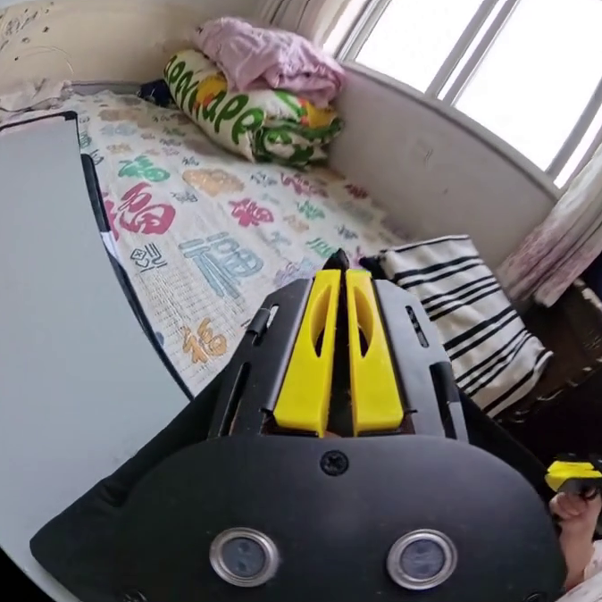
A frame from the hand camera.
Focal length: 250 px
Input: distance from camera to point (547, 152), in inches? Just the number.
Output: 32.2
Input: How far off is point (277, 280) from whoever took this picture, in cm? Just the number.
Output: 65.0
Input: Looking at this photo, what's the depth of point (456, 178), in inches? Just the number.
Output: 41.4
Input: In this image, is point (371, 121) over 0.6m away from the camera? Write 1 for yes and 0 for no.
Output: 1
